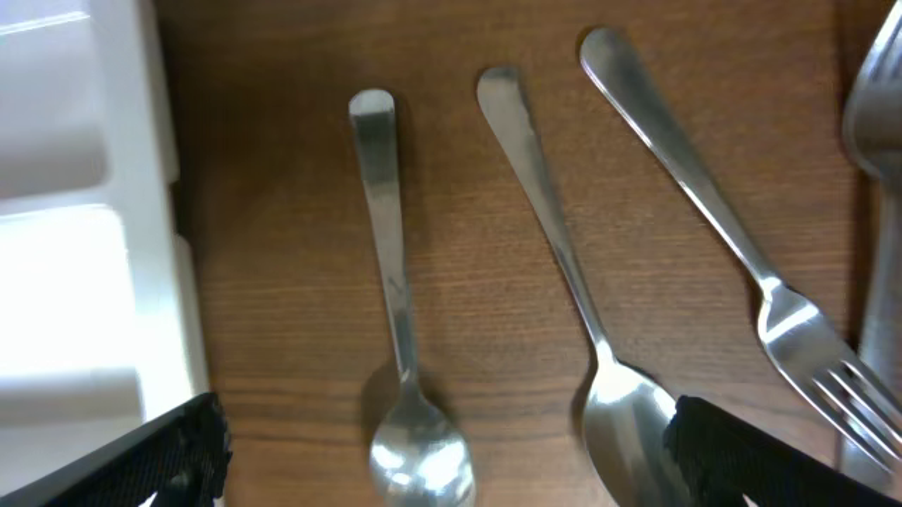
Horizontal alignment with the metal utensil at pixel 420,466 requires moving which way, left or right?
Left.

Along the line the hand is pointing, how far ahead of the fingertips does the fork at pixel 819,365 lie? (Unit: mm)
Around 72 millimeters.

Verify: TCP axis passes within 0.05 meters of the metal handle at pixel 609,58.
No.

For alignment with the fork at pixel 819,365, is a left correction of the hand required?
No.

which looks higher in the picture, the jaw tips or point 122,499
The jaw tips.

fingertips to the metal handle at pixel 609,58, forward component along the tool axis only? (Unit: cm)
Around 12.7 centimeters.

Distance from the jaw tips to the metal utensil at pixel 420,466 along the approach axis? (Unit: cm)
Around 6.1 centimeters.

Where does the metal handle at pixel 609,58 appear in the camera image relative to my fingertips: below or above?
Above.

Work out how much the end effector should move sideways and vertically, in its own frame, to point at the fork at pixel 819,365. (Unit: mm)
Right: 146 millimeters, down: 43 millimeters.

